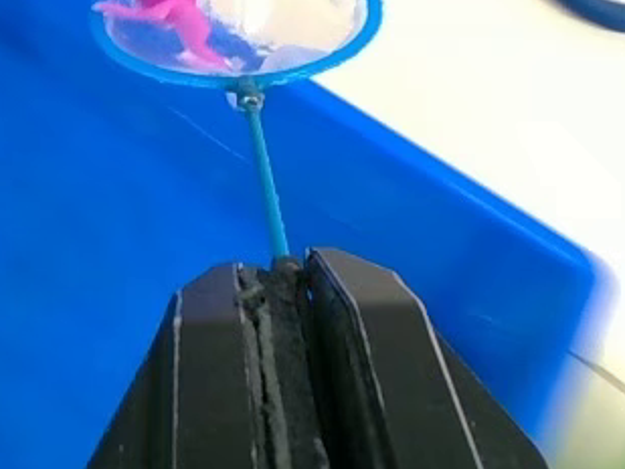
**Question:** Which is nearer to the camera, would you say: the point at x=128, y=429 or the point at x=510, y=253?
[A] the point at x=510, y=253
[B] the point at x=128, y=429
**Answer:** B

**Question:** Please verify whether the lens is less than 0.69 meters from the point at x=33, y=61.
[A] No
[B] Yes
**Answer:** B

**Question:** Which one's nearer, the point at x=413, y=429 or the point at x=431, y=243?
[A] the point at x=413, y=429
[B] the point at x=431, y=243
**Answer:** A

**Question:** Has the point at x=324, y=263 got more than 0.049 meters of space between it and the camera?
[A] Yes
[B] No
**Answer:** A

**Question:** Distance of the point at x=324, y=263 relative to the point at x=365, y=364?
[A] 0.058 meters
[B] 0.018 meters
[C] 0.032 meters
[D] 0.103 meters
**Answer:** B

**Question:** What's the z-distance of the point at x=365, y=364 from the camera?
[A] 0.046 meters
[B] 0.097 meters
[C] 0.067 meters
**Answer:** C

